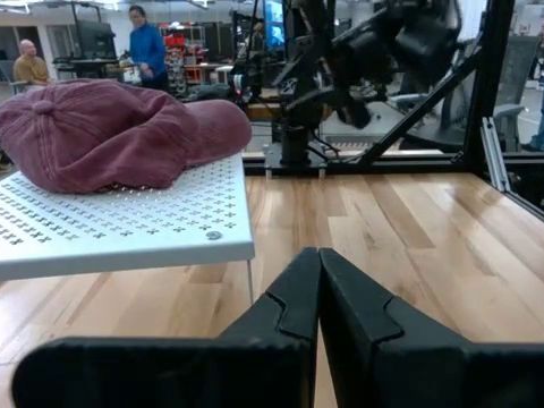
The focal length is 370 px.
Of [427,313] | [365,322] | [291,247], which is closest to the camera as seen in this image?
[365,322]

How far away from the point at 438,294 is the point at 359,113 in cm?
26.8

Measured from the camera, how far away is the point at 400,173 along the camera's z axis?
724mm

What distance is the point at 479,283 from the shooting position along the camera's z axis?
0.382m

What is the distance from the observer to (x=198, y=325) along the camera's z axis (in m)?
0.343

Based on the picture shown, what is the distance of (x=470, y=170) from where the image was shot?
736 millimetres

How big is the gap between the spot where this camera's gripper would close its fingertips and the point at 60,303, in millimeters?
371

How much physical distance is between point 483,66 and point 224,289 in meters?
0.640

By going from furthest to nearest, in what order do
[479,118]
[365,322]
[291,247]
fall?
[479,118], [291,247], [365,322]

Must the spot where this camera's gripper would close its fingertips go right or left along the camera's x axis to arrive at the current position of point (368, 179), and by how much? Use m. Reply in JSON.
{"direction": "right", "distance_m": 0.171}

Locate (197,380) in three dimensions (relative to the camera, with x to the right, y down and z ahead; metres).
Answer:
(-0.007, 0.017, 0.035)

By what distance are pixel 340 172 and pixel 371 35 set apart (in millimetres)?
318

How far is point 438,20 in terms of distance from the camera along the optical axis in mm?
433

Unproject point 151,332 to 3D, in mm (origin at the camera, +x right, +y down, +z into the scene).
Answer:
(-111, 118, 339)

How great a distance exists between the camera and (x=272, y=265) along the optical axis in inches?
16.83

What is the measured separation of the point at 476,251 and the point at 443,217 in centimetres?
10.0

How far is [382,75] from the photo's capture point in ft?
1.553

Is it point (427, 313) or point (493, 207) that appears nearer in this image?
point (427, 313)

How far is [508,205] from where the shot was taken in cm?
57.0

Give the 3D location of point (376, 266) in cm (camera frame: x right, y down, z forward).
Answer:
(12.1, 7.3, 41.9)

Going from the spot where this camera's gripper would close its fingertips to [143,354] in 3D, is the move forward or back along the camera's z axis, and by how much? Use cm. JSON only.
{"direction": "back", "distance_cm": 7.4}

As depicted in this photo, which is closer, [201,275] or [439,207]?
[201,275]

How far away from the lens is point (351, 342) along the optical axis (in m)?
0.071

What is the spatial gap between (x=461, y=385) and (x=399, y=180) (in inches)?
27.18

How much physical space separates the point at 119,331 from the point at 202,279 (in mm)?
99

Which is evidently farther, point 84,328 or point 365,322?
point 84,328

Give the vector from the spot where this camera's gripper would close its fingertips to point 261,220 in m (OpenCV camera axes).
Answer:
(-0.029, 0.004, 0.437)
